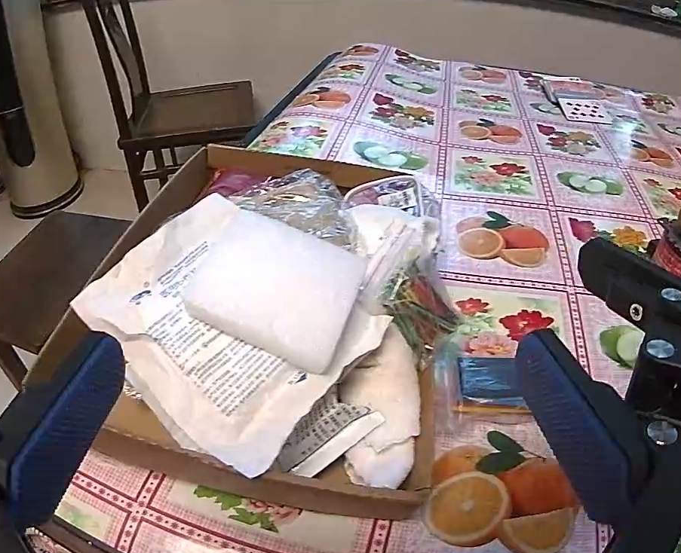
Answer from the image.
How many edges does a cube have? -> Twelve edges
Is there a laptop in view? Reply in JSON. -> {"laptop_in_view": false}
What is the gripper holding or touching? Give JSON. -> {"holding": null, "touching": null}
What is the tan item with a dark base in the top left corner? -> A tall, rounded floor-standing appliance
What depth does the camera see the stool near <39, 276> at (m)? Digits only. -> 0.740
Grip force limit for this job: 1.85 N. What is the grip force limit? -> The grip force limit is 1.85 N.
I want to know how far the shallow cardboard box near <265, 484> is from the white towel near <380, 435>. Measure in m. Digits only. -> 0.062
